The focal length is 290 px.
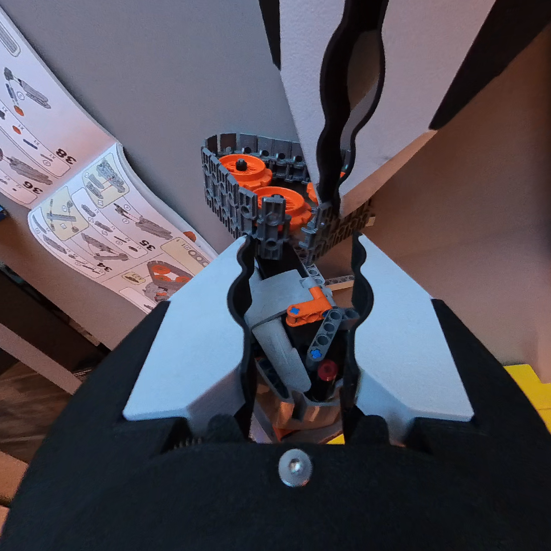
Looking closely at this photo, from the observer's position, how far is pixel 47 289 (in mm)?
360

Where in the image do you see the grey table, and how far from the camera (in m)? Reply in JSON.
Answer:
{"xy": [145, 28], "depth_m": 0.176}

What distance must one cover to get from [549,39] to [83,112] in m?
0.284

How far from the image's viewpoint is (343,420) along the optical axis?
4.86 inches

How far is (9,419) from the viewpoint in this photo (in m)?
2.912

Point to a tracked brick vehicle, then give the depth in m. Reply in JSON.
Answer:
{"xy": [288, 330], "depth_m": 0.141}

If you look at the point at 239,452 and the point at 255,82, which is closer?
the point at 239,452

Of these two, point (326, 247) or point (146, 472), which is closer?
point (146, 472)

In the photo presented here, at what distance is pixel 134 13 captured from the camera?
0.565ft

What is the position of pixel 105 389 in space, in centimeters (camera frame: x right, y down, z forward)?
(-3.8, 2.6, 7.3)

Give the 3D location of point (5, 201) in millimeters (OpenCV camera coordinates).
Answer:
(-240, -67, 288)

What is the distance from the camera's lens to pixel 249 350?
3.07 inches

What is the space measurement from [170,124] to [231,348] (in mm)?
190

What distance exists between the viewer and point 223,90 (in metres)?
0.187

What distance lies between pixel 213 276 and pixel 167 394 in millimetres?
45

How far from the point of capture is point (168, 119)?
207mm

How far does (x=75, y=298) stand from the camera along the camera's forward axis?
36.2cm

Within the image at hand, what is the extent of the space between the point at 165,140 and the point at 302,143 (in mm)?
139

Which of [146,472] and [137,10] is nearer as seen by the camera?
[146,472]
